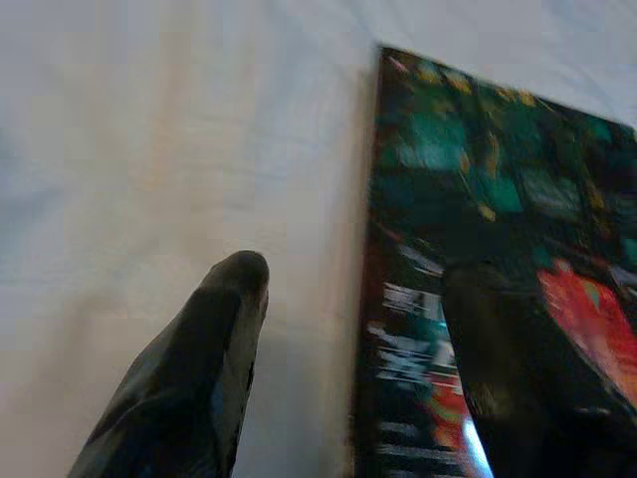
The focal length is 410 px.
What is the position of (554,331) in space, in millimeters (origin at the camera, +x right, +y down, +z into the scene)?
(39, 15, 67)

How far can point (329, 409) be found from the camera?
12.7 centimetres

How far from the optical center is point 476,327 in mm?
78

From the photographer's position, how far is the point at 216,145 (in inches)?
6.28

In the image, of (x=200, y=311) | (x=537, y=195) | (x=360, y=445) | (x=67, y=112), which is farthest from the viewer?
(x=537, y=195)

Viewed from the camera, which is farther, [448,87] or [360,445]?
[448,87]

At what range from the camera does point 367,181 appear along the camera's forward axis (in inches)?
6.58

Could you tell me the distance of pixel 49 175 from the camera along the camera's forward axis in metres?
0.14

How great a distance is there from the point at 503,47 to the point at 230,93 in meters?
0.17

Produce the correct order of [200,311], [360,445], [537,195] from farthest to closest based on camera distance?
[537,195], [360,445], [200,311]

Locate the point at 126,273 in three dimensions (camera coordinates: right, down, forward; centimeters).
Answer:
(-6.2, 1.0, 13.1)

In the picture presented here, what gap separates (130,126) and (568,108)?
0.21 metres

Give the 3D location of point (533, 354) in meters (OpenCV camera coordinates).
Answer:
(0.033, 0.017, 0.062)

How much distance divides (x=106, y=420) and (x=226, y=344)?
20mm

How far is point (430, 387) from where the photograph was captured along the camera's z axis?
0.13m

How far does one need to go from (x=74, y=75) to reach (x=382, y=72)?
13.1 centimetres

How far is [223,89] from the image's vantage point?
0.17m

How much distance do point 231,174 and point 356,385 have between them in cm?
8.8

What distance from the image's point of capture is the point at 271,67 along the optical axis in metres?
0.18

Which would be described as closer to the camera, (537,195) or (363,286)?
(363,286)

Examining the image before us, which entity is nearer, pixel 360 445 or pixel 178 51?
pixel 360 445

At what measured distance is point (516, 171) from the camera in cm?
18.4

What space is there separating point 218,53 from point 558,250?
0.556 feet
